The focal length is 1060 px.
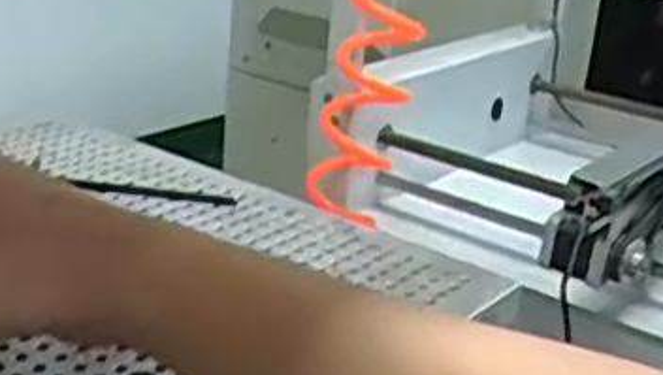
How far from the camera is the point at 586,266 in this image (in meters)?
0.794

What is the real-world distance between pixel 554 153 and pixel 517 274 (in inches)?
15.19

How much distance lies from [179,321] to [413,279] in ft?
0.605

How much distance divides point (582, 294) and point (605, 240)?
9.1 cm

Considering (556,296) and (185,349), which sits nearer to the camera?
(185,349)

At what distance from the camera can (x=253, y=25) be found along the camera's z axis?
1.918 m

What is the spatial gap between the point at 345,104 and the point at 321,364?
673mm

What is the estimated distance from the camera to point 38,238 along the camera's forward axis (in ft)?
0.975

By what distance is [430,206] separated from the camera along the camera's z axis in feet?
3.277

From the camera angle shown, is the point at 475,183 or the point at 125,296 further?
the point at 475,183

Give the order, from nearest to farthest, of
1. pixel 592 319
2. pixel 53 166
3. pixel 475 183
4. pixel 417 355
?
pixel 417 355 → pixel 53 166 → pixel 592 319 → pixel 475 183

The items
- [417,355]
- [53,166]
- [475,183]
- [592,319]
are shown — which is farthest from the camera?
[475,183]

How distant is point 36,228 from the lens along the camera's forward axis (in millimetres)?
297

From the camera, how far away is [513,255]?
3.101 ft

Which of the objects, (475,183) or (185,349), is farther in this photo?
(475,183)

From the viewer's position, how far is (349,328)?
0.946 ft

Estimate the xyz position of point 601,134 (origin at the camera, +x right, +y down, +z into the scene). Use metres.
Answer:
(0.326, -0.063, 1.301)

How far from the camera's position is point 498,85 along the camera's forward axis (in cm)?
119.0

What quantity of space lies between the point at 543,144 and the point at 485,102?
128 mm

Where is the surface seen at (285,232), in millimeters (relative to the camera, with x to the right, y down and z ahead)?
(-22, 21, 505)

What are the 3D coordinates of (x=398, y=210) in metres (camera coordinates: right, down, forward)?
(0.064, 0.022, 1.022)

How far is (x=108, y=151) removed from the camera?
1.926 feet
